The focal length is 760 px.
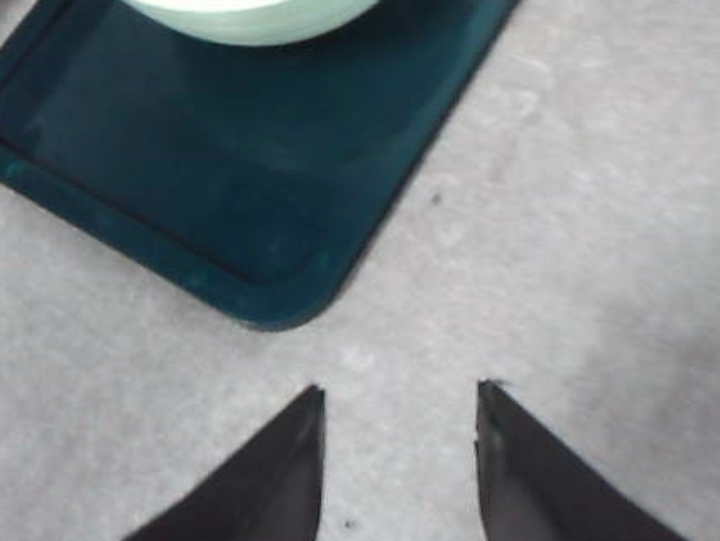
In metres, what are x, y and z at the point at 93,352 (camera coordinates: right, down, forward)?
(-0.088, 0.027, 0.262)

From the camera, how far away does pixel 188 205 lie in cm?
26.7

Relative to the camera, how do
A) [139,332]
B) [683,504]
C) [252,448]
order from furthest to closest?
1. [139,332]
2. [683,504]
3. [252,448]

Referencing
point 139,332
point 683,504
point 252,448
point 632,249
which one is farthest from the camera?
point 139,332

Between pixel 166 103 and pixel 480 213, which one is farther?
pixel 166 103

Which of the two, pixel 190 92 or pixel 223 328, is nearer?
pixel 223 328

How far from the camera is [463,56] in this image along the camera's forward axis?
26.3 cm

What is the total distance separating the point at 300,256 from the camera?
0.835 ft

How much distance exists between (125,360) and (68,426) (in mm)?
27

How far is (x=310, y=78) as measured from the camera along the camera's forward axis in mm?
274

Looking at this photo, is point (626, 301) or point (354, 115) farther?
point (354, 115)

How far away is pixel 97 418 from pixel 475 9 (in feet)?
0.62

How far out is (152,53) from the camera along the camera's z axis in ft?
0.95

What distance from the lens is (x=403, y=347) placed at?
24.5cm

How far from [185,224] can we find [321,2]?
0.300ft

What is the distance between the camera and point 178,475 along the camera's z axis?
0.25 meters

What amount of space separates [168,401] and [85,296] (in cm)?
4.9

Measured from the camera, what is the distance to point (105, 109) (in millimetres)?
285

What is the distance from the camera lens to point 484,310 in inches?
9.59

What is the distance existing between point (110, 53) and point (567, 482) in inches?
10.10

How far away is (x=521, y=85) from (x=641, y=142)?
0.04 metres

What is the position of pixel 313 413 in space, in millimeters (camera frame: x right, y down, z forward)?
(-7, 21, 115)

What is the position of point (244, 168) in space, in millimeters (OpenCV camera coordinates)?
(-40, -36, 268)
